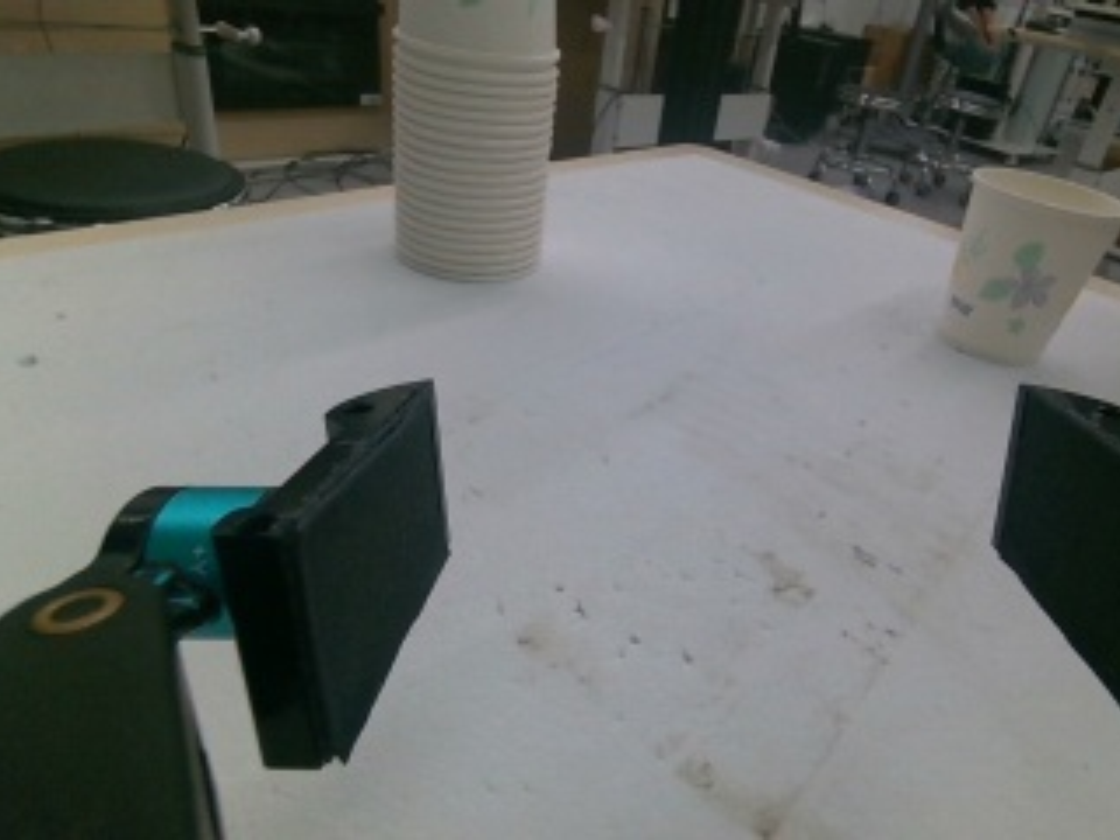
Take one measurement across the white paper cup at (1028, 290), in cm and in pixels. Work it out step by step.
Physical size ≈ 9.5 cm
Edges: (1011, 361), (1056, 181)
Size in pixels = √((1056 - 1011)² + (361 - 181)²) = 186 px
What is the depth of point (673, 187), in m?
0.56
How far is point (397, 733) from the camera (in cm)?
16.2
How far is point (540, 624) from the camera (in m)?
0.19
